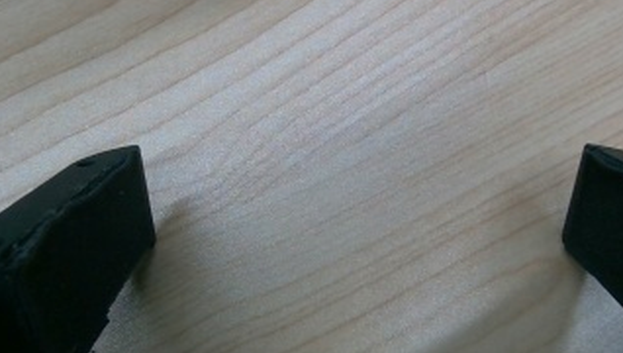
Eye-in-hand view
camera range to the point at x=435, y=6: 123mm
sensor-to-point at x=390, y=267 distance: 96mm
sensor-to-point at x=59, y=114 distance: 113mm
